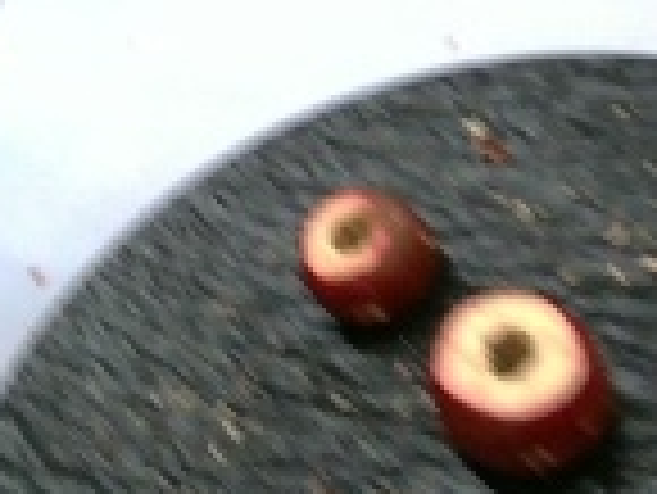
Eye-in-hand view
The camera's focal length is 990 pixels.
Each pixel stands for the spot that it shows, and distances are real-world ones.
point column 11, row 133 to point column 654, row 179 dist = 249mm
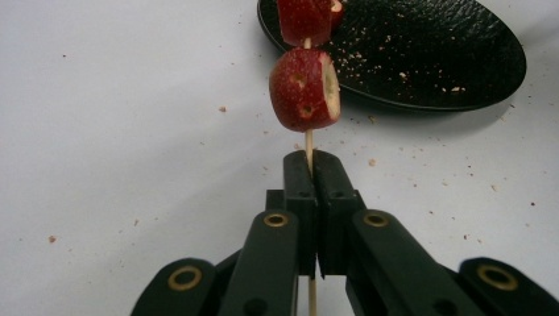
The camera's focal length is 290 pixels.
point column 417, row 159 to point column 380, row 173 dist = 28mm
